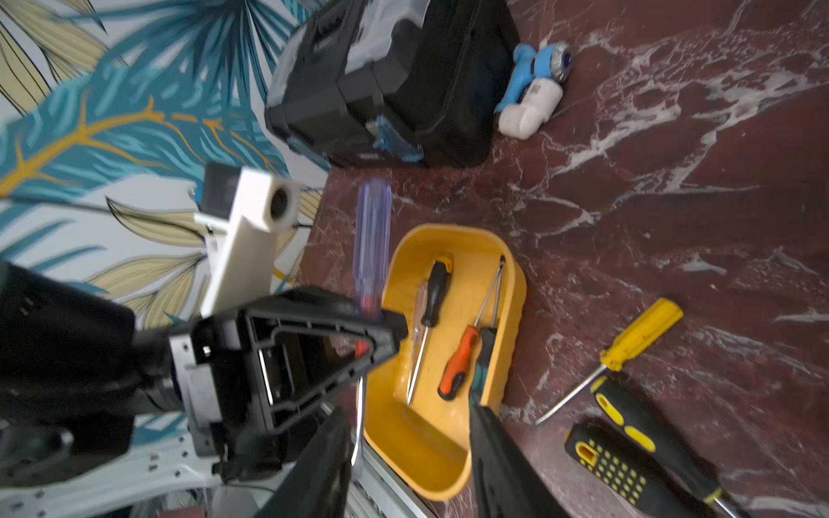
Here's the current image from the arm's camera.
forward reach from the jaw tips to the orange screwdriver at (x=456, y=369) (centimeters) ... 17.4
forward reach from the jaw tips to the yellow-handled screwdriver at (x=663, y=314) (centimeters) ... 12.3
side shift to align with the yellow-handled screwdriver at (x=663, y=314) (centimeters; count right as positive) ... 19.8
the orange screwdriver at (x=456, y=369) side-to-side offset relative to the gripper (centimeters; use signs: + is right) ... 5.2
